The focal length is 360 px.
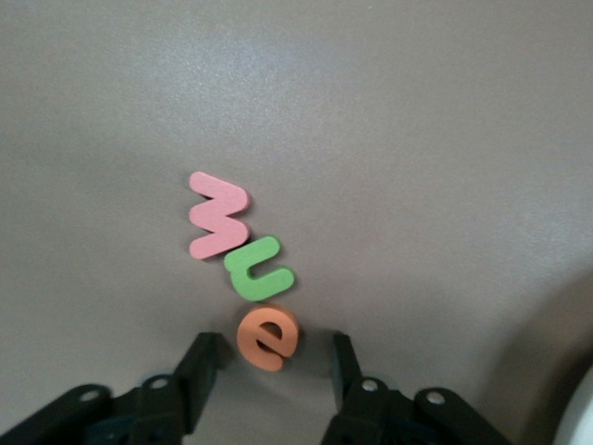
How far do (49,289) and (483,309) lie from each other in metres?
0.192

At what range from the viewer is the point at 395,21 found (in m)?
0.151

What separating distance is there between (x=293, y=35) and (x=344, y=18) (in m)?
0.023

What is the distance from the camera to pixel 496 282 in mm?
152

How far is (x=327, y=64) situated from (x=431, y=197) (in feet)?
0.236

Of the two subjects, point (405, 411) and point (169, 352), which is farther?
point (169, 352)

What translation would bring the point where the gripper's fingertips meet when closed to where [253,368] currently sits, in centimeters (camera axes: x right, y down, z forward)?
(-0.9, 0.4, -0.6)

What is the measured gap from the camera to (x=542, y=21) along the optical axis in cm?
14.8

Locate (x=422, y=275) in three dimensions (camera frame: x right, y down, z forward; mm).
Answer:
(53, 22, 153)

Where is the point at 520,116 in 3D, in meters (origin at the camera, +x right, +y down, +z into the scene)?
(0.093, -0.045, 0.150)

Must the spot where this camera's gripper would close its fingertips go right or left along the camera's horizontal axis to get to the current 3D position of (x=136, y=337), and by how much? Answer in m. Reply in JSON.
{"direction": "left", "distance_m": 0.062}

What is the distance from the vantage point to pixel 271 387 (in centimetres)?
15.8

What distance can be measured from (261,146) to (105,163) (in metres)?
0.070

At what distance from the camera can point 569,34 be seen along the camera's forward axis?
0.485 ft

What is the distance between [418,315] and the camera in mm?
154

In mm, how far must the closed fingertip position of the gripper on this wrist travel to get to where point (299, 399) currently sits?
22

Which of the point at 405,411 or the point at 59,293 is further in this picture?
the point at 59,293

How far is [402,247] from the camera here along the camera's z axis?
15.3 cm

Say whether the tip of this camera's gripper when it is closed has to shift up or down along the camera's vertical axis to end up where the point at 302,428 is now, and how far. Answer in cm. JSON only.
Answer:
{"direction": "down", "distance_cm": 3.1}

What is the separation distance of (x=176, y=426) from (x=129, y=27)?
159 millimetres

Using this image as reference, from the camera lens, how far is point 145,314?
0.521 ft

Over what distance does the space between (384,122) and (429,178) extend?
30 mm

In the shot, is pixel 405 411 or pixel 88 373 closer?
pixel 405 411

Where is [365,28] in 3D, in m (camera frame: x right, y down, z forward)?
(0.028, -0.083, 0.151)

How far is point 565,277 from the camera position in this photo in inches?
5.91
